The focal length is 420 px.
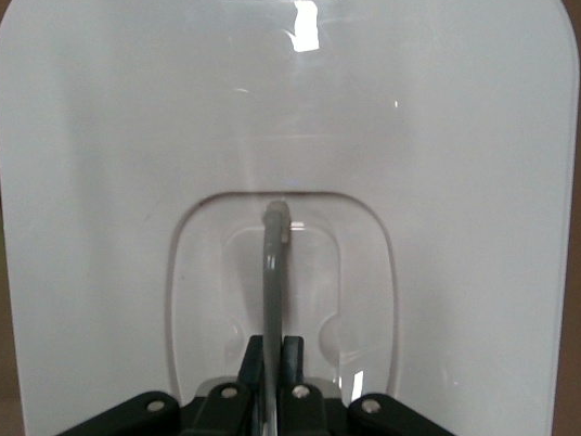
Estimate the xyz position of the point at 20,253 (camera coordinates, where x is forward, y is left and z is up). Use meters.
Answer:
(0.172, 0.110, -0.014)

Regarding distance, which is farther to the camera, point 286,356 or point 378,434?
point 286,356

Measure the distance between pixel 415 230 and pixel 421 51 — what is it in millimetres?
66

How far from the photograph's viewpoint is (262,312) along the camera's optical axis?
157 millimetres

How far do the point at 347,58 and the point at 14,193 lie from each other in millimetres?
140

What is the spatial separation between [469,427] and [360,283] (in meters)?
0.076

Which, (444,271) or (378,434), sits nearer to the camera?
(378,434)

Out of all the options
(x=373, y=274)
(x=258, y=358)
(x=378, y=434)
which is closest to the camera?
(x=378, y=434)

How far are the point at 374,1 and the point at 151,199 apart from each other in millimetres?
112

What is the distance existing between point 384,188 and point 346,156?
1.9 centimetres

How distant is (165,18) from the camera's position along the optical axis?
0.503 feet

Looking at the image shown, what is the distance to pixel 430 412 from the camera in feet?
0.573

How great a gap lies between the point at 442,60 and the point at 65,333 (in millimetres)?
184

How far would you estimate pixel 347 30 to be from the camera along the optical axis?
0.148m

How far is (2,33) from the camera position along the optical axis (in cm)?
15.7

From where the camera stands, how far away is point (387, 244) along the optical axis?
16.5 centimetres

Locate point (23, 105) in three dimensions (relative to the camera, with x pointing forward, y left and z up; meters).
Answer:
(0.163, 0.103, 0.043)

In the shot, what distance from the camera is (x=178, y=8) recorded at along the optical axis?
5.98 inches

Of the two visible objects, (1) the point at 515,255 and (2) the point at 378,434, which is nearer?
(2) the point at 378,434

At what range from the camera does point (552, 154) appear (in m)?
0.149

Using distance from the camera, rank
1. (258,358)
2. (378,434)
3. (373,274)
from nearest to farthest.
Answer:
(378,434) < (258,358) < (373,274)

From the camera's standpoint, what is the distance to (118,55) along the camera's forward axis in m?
0.157

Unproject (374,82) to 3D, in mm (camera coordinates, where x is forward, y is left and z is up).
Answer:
(151, -30, 49)
